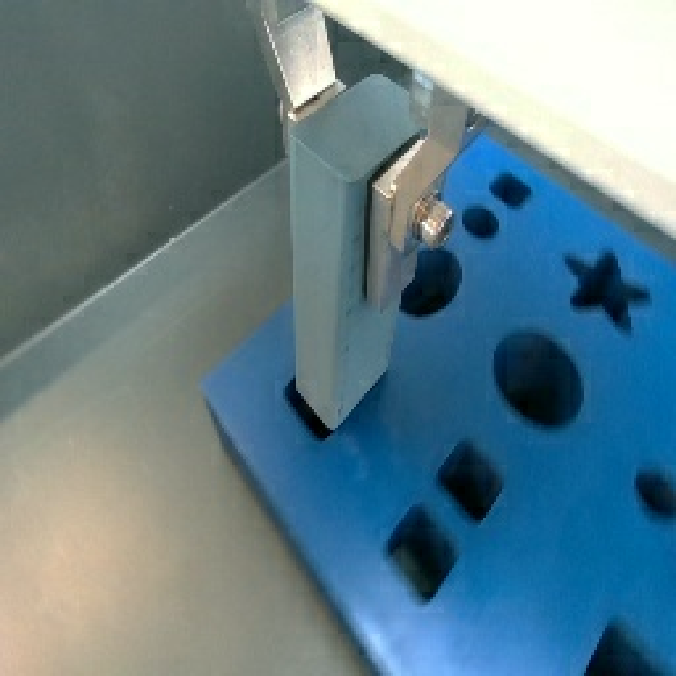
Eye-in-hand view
How far off is pixel <151, 307> from whoever took this picture?
A) 28.1 centimetres
B) 16.9 centimetres
A) 28.1 centimetres
Does pixel <426, 429> appear closer to the camera than pixel <51, 48> in this picture?
A) No
B) Yes
B) Yes
Is pixel <225, 228> nearer to the camera than pixel <550, 83>, or the other way round?
A) pixel <550, 83>
B) pixel <225, 228>
A) pixel <550, 83>
Under 20 centimetres from the camera, pixel <252, 101>?
A) No
B) Yes
A) No
the camera and pixel <62, 413> less than 10 centimetres apart?
A) Yes
B) No
B) No
Measure pixel <550, 83> to pixel <225, 228>, straight line.
A) 27.9 centimetres
B) 15.8 centimetres
A) 27.9 centimetres
How far from pixel <151, 307> is pixel <252, 101>?
A) 13.8 centimetres
B) 27.7 centimetres
A) 13.8 centimetres
Length of the straight line joining pixel <62, 413> and pixel <426, 429>?
A) 21.2 centimetres
B) 11.0 centimetres
A) 21.2 centimetres
